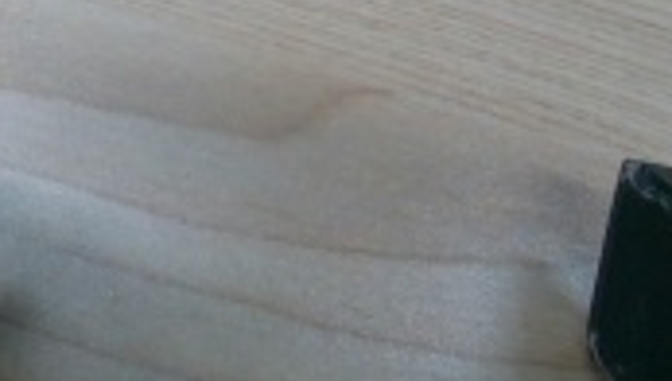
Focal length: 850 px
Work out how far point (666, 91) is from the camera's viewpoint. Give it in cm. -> 12.8 cm.
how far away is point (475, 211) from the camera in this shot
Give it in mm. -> 115 mm.
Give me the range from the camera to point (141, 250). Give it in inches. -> 4.1 in.
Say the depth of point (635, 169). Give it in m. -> 0.092 m.
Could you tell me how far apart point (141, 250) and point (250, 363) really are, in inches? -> 0.8 in.
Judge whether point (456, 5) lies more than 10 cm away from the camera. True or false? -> True.
